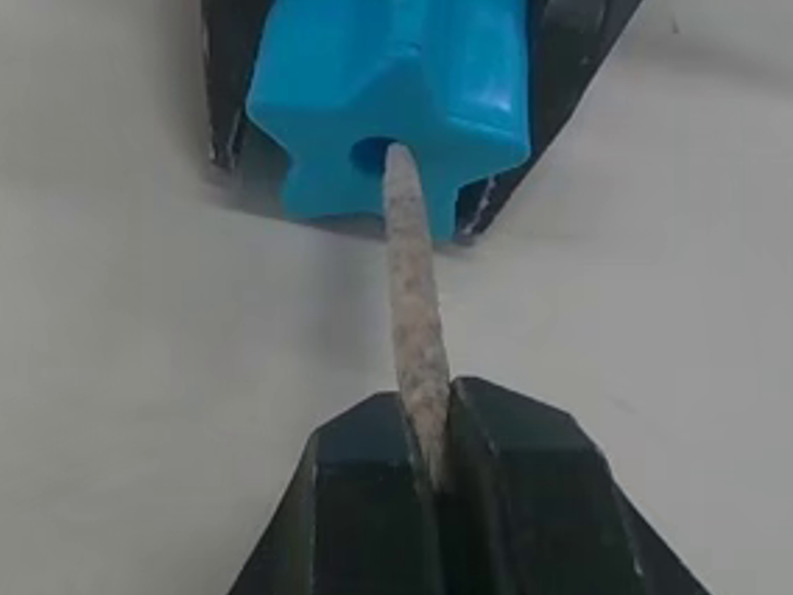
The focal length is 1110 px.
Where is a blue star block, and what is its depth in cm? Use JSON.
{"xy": [386, 68], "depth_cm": 12.0}
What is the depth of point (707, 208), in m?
0.166
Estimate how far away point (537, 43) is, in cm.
13.8
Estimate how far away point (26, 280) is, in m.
0.135
